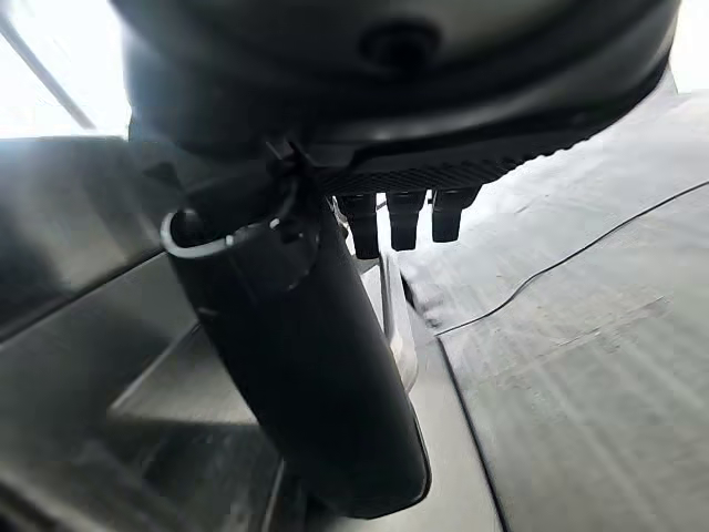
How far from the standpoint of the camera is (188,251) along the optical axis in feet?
0.188

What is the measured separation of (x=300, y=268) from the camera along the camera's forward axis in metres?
0.065

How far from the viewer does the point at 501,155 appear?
57 mm

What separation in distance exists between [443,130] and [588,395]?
28.46 inches

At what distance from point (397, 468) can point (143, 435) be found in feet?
0.459

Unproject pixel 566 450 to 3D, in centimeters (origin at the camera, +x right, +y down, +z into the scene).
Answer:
(35.5, 28.5, 55.2)

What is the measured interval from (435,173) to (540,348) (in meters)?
0.812

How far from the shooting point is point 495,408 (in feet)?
2.302

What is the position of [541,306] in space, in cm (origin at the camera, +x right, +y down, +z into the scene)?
(47.7, 6.9, 84.3)

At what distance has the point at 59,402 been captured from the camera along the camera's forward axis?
0.153 meters

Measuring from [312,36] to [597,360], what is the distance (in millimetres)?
784

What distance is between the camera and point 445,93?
0.154 feet

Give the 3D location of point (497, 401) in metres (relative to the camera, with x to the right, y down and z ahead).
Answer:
(0.309, 0.262, 0.710)

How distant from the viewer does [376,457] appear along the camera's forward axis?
0.296 feet

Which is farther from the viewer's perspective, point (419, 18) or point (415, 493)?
point (415, 493)

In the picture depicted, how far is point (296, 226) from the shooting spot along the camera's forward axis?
2.41 inches

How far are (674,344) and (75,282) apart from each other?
809mm

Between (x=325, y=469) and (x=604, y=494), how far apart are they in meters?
0.594

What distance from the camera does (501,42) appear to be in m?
0.042

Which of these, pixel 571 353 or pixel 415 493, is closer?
pixel 415 493

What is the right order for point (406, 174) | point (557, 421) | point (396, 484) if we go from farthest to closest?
point (557, 421)
point (396, 484)
point (406, 174)

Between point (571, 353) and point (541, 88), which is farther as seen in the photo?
point (571, 353)

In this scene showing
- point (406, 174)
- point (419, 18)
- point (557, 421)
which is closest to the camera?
point (419, 18)
